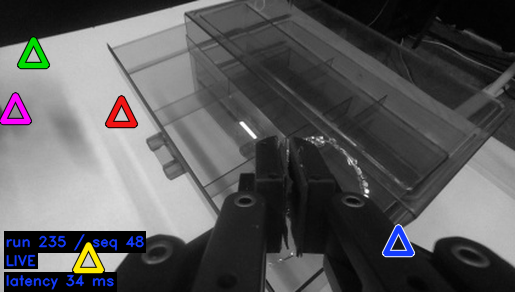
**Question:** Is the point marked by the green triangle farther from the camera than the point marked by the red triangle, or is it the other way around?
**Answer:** point marked by the green triangle

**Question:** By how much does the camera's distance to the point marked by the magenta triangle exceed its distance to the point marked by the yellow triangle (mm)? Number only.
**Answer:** 86

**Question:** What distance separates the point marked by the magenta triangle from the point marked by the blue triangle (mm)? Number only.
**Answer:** 385

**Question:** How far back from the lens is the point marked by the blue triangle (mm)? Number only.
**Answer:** 57

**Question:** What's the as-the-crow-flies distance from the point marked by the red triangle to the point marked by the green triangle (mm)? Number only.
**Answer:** 179

